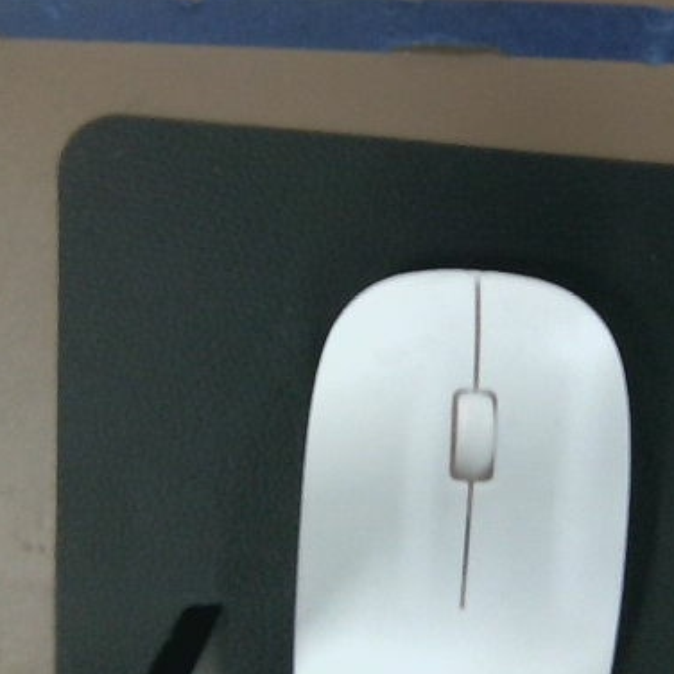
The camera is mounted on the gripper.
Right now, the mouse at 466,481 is 3cm from the gripper tips.
